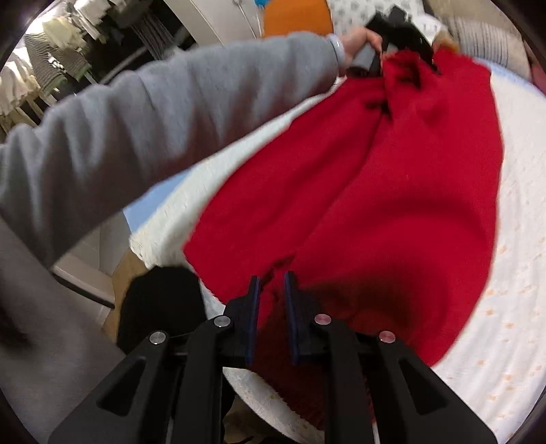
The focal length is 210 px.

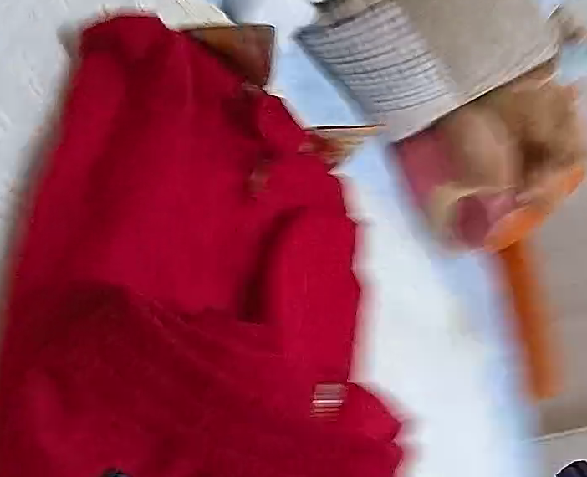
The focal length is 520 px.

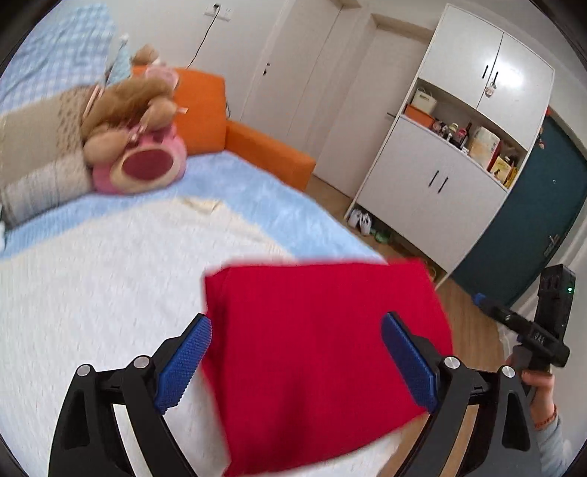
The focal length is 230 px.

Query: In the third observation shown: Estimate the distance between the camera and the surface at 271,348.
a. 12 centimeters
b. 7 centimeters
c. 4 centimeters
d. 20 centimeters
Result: d. 20 centimeters
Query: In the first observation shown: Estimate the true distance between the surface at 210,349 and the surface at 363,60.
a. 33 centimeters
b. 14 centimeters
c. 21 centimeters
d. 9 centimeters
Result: a. 33 centimeters
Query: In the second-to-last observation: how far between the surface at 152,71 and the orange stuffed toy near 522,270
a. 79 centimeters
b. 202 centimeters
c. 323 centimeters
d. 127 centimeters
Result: d. 127 centimeters
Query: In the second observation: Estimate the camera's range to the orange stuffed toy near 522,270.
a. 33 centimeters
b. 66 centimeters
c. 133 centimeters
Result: c. 133 centimeters
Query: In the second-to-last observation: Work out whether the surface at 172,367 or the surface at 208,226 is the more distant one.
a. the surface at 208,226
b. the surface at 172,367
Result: a. the surface at 208,226
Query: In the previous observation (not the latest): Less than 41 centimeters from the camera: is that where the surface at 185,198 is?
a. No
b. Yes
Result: b. Yes
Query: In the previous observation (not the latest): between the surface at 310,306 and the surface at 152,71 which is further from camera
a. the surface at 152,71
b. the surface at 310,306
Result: b. the surface at 310,306
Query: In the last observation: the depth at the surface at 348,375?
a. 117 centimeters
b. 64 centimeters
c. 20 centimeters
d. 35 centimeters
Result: c. 20 centimeters
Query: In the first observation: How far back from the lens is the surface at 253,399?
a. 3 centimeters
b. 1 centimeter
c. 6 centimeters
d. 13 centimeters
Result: d. 13 centimeters
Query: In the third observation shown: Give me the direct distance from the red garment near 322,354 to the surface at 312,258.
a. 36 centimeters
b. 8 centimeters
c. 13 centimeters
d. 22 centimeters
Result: a. 36 centimeters
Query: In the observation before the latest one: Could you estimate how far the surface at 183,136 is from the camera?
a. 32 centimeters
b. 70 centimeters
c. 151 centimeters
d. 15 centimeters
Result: a. 32 centimeters
